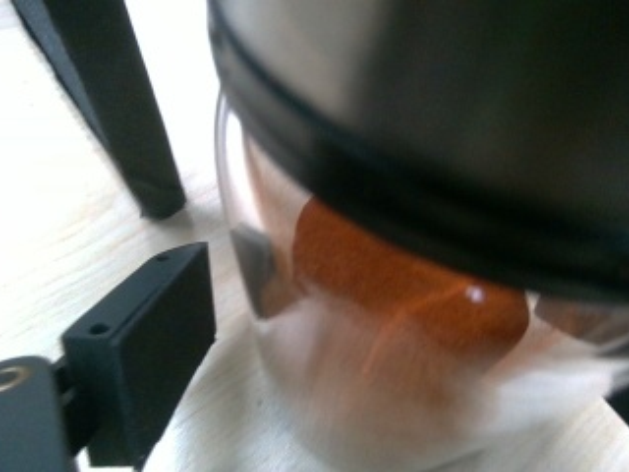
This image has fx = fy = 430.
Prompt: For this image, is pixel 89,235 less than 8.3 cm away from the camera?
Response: Nope

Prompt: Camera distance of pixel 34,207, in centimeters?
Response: 14.0 cm

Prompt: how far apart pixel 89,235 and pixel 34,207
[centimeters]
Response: 2.2 cm

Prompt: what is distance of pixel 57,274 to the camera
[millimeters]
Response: 128 mm

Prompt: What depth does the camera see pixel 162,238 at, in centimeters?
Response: 13.8 cm

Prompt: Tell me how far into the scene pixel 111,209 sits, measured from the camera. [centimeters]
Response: 14.2 cm

